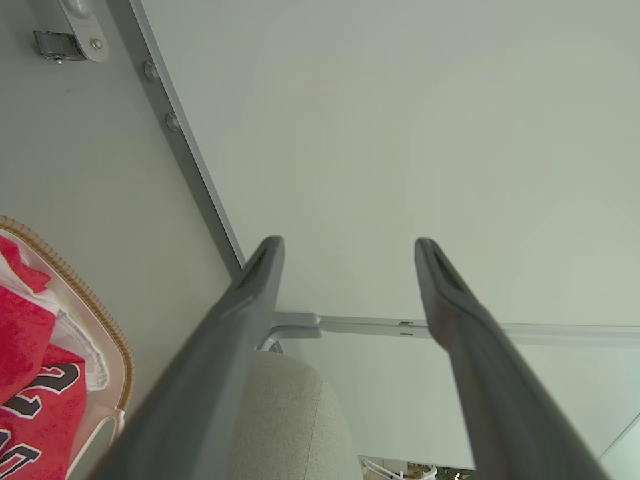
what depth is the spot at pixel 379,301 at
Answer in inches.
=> I'd estimate 33.2 in.
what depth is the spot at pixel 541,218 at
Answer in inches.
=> I'd estimate 23.3 in.
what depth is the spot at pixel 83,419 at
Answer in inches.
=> I'd estimate 15.5 in.
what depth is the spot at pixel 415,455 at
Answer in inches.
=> I'd estimate 56.4 in.
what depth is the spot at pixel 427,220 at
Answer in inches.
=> I'd estimate 25.7 in.
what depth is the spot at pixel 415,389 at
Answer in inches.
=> I'd estimate 42.6 in.
